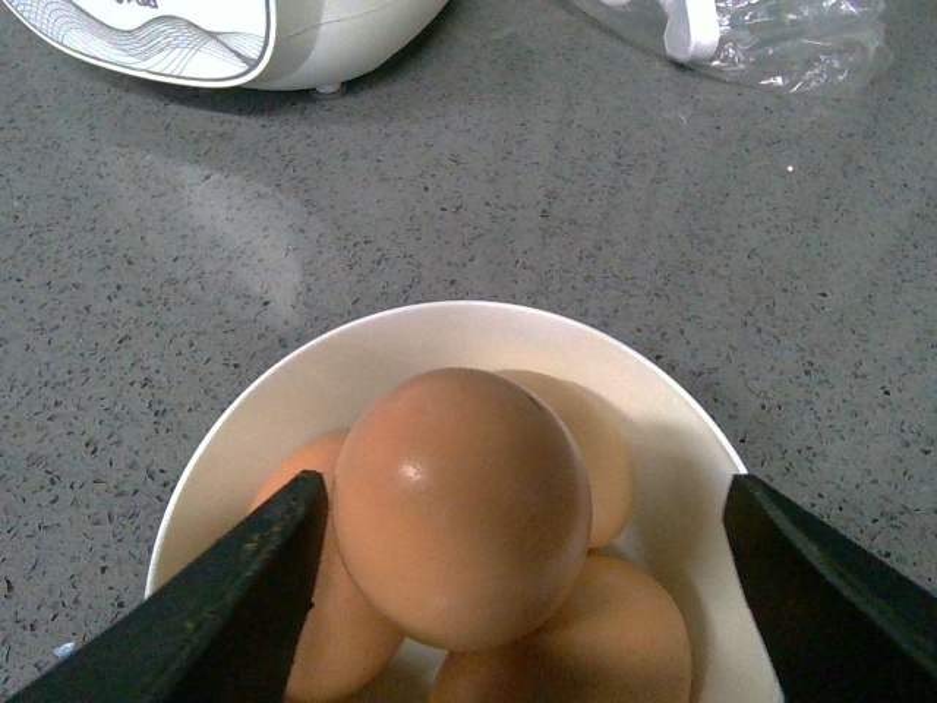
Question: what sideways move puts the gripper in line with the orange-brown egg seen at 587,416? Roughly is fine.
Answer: Right by 2 centimeters.

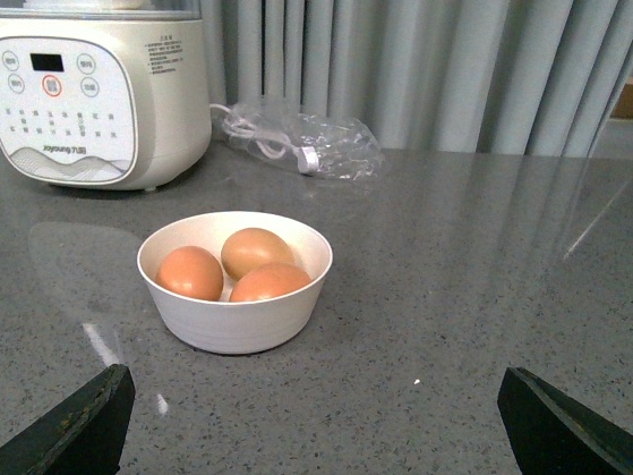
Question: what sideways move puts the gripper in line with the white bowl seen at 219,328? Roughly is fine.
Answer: Left by 4 centimeters.

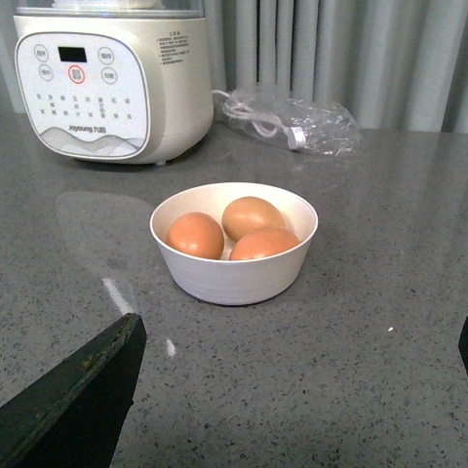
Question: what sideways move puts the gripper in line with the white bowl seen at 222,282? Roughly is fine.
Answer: Left by 3 centimeters.

